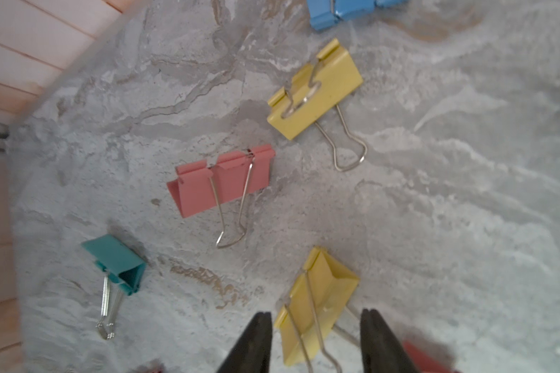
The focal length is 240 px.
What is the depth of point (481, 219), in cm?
10.3
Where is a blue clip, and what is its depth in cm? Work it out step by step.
Position in the image: (117, 260)
Endpoints: (89, 240), (140, 281)
Size in pixels = sqrt((140 - 89)^2 + (281 - 240)^2) = 65 px
Real size ≈ 5.2 cm
Distance from the camera = focal length * real size / size in pixels = 240 * 5.2 / 65 = 19.2 cm
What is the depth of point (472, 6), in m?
0.11
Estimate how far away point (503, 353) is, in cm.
9.9
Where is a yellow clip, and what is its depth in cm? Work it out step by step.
Position in the image: (299, 108)
Endpoints: (275, 127), (351, 57)
Size in pixels = sqrt((351 - 275)^2 + (127 - 57)^2) = 103 px
Real size ≈ 4.9 cm
Distance from the camera = focal length * real size / size in pixels = 240 * 4.9 / 103 = 11.4 cm
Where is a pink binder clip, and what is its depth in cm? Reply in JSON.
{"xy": [204, 186], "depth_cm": 11.5}
